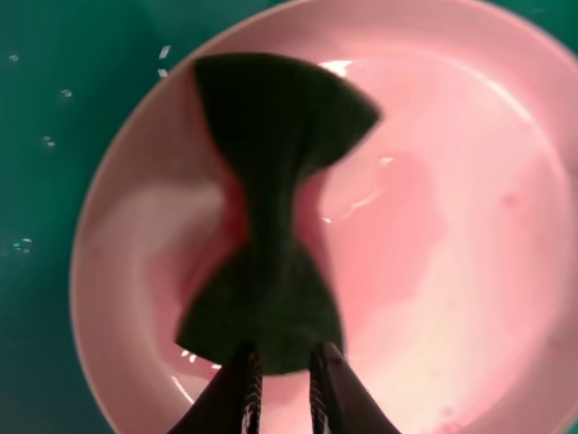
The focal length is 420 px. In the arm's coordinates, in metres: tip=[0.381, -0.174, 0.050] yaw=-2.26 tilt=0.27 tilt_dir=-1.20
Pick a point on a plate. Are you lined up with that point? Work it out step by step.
Plate: at (484, 270)
Going straight down, the gripper lands at: (269, 298)
Offset right in the image ≈ 0.083 m
Offset up in the image ≈ 0.000 m
Image right, in the arm's axes = (cos(yaw), sin(yaw)) = (cos(-2.26), sin(-2.26)) = (-0.636, -0.772)
Image up, in the arm's axes = (-sin(yaw), cos(yaw)) = (0.772, -0.636)
Move = offset right * image right + offset up * image up = 0.083 * (-0.636, -0.772) + 0.000 * (0.772, -0.636) = (-0.053, -0.064) m
Goal = tip + move = (0.381, -0.174) + (-0.053, -0.064) = (0.328, -0.238) m
Distance to move = sqrt((-0.053)^2 + (-0.064)^2) = 0.083 m
Lined up (within 0.02 m)? 0.083 >= 0.02, so no
